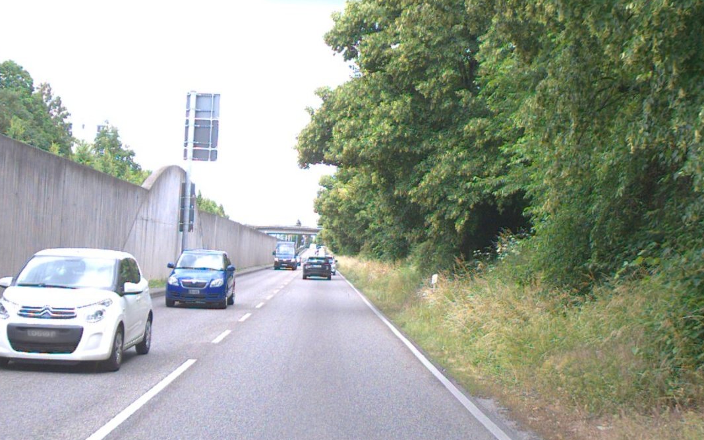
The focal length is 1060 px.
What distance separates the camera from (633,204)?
1716cm

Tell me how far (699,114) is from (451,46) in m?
20.5

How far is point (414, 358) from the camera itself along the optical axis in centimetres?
1696

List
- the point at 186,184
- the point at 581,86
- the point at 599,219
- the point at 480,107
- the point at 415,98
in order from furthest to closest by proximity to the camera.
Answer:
the point at 186,184, the point at 415,98, the point at 480,107, the point at 599,219, the point at 581,86

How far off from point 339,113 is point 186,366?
17.1m

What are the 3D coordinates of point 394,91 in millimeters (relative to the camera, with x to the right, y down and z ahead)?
(1198, -3473, 30264)

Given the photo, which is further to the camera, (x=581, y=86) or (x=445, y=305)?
(x=445, y=305)

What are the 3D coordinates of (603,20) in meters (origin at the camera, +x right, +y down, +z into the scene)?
(2.10, -1.59, 8.99)

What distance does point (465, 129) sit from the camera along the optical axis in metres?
29.0

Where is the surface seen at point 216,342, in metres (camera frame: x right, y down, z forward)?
(-2.41, 2.07, 18.93)

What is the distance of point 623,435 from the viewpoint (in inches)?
340

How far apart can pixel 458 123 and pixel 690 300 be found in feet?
61.9

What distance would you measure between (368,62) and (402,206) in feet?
15.0

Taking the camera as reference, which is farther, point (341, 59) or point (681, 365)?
point (341, 59)

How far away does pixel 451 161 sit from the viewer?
2828 centimetres

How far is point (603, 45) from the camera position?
1007 cm

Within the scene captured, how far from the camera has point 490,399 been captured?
39.6 ft

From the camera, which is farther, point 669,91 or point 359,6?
point 359,6

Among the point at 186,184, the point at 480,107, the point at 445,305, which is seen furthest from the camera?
the point at 186,184

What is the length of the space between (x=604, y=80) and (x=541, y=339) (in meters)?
3.26

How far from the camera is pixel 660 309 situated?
1295 centimetres

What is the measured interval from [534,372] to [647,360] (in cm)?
218

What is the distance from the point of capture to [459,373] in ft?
48.4
